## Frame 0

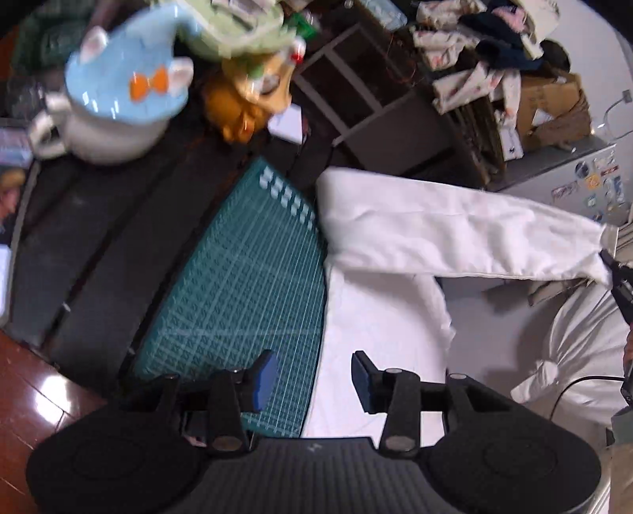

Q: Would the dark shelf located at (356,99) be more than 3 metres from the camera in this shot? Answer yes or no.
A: no
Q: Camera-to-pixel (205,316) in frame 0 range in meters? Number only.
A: 0.23
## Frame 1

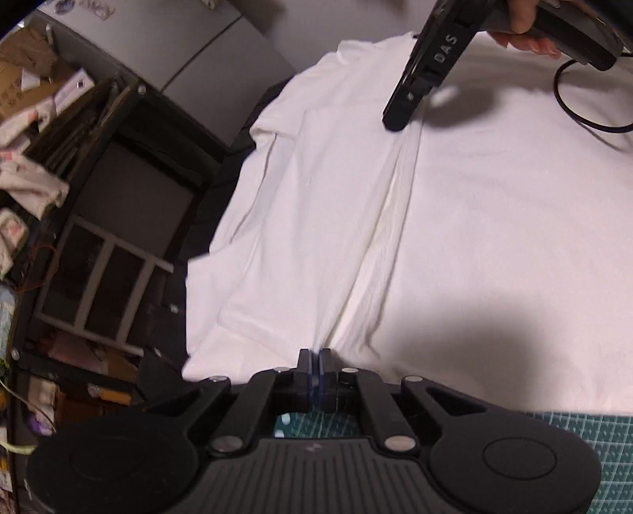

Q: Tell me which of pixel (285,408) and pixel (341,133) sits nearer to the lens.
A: pixel (285,408)
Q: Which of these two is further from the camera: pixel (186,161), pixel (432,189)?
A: pixel (186,161)
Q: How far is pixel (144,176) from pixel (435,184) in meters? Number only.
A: 1.46
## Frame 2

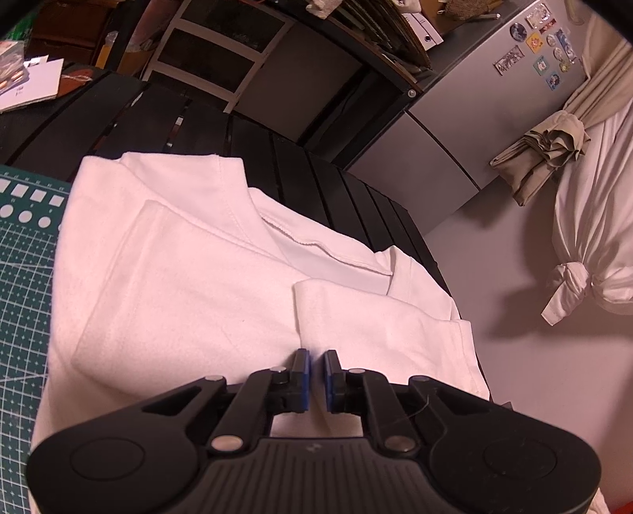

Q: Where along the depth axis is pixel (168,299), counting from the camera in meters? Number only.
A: 0.13
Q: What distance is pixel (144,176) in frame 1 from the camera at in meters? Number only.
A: 1.20
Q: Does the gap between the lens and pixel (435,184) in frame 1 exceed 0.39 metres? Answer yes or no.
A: no
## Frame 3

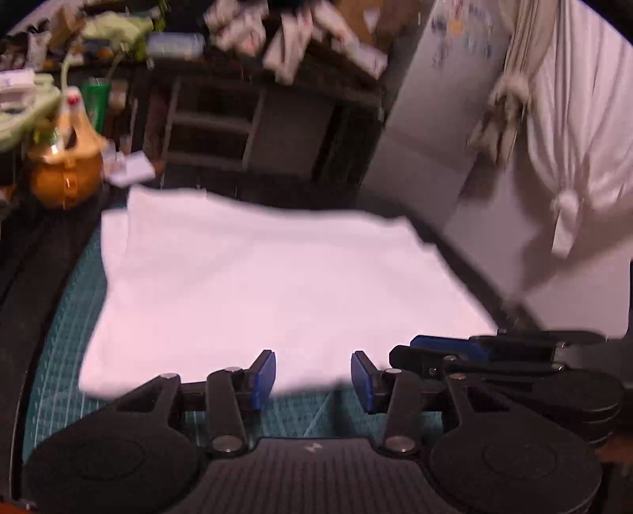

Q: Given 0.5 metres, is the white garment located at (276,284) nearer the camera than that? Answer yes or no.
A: yes
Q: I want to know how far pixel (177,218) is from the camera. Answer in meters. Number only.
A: 0.26
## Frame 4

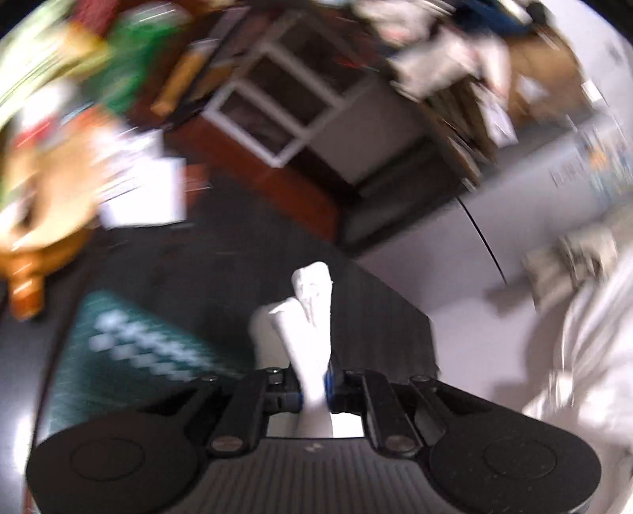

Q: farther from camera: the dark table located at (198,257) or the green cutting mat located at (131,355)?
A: dark table
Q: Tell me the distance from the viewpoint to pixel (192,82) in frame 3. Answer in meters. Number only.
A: 1.01
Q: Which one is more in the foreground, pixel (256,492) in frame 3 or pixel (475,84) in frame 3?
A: pixel (256,492) in frame 3
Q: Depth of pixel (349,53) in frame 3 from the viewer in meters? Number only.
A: 0.82
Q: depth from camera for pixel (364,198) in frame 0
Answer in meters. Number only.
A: 0.36
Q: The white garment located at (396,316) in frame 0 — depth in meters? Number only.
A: 0.46
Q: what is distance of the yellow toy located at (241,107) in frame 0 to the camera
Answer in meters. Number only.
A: 0.26
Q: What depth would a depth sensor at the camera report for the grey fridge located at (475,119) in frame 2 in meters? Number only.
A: 0.79
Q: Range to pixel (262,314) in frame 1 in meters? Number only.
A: 0.21
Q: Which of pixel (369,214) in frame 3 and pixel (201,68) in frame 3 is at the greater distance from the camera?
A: pixel (201,68) in frame 3
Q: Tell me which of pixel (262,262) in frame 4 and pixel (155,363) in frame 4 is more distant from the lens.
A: pixel (262,262) in frame 4
